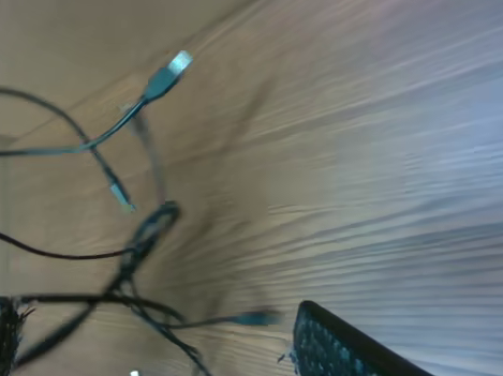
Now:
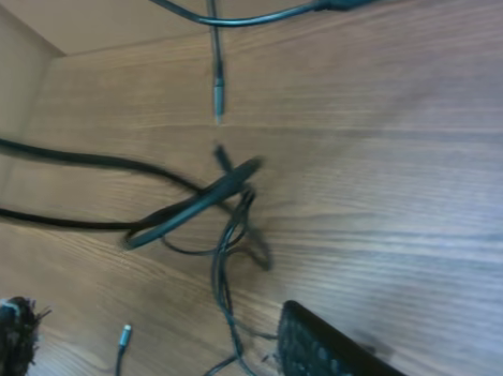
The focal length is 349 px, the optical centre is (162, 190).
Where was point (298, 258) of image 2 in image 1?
[266, 279]
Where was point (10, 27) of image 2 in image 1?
out of view
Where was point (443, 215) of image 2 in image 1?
[380, 196]
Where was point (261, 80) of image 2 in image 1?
[178, 110]
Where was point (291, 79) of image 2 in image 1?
[203, 101]
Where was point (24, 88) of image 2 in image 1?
out of view
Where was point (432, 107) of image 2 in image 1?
[333, 87]
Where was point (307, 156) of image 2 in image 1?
[241, 173]
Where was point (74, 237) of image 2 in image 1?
[75, 313]
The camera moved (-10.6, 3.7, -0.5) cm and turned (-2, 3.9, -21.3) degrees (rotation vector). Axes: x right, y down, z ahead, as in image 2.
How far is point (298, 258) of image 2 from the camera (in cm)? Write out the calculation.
Same point in image 1: (266, 279)
Lens distortion: small
Without the rotation = (266, 279) rotated by (2, -3.9, 21.3) degrees = (204, 292)
Parallax in x = 204 - 298 = -94 px
Pixels from centre = 204 - 162 = 42 px
Depth = (focal length · move right - pixels from centre · move ahead) / parallax = (349 · (-10.6) - 42 · (-0.5)) / (-94) = (-3699.4 - (-21)) / (-94) = -3678.4 / (-94) = 39.1 cm
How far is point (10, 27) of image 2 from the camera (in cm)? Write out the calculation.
Same point in image 1: out of view, so can't triangulate
Estimated depth ≈ 77.5 cm
